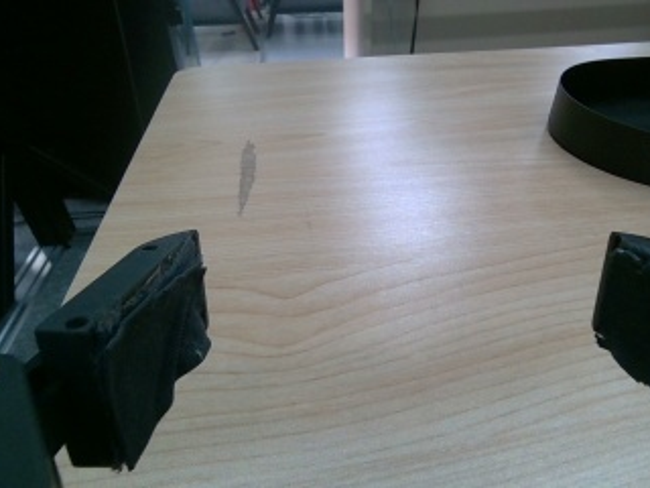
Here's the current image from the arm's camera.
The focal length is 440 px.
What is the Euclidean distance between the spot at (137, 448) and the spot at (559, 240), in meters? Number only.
0.197
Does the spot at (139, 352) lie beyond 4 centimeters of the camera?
yes
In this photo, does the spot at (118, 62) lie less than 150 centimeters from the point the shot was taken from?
yes
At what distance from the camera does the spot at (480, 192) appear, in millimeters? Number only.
241
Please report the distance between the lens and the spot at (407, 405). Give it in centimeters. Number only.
13.8
